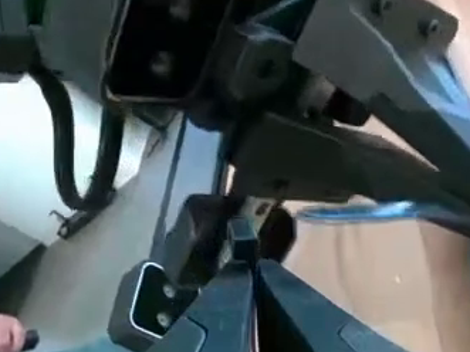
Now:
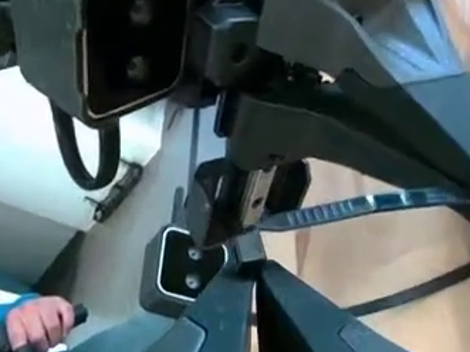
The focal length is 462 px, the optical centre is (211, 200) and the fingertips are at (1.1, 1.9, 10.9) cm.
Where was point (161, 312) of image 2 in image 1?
[128, 347]
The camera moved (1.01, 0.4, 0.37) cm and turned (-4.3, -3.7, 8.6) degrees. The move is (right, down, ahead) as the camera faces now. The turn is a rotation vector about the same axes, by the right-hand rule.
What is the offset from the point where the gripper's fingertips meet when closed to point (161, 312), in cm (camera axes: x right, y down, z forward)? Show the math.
In image 1: (128, 347)
Lens distortion: small
Without the rotation = (128, 347) rotated by (4.3, 3.7, -8.6) degrees = (179, 317)
Disparity in x = 179 - 161 = 18 px
Pixels from centre = 179 - 211 = -32 px
Depth = (focal length * move right - pixels from centre * move ahead) / disparity = (462 * 1.01 - (-32) * 0.37) / 18 = (466.62 - (-11.84)) / 18 = 478.46 / 18 = 26.6 cm
Right of the camera = (x - centre x) * depth / focal length = (161 - 211) * 26.6 / 462 = -2.9 cm
Down from the camera = (y - centre y) * depth / focal length = (312 - 200) * 26.6 / 462 = 6.4 cm
Offset = (right, down, depth) - fingertips = (-2.9, 6.4, 26.6) - (1.1, 1.9, 10.9) = (-4.0, 4.5, 15.7) cm
Between the fingers? no
